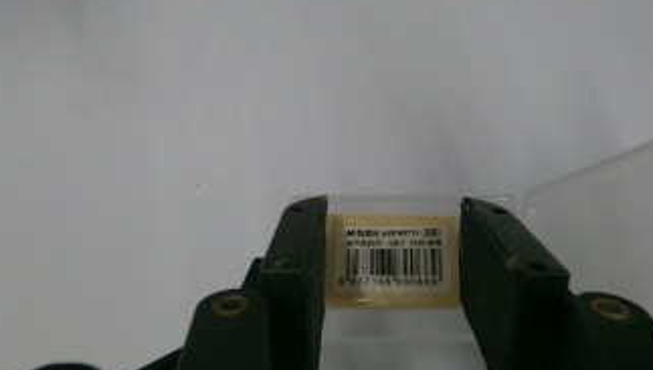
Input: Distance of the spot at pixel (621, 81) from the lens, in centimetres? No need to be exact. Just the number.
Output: 17
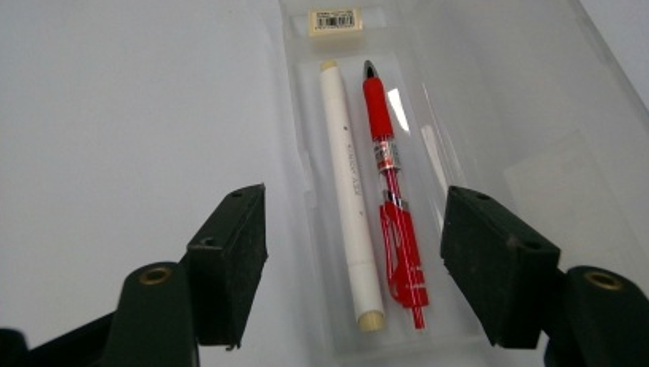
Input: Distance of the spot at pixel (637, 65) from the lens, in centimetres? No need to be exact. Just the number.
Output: 21
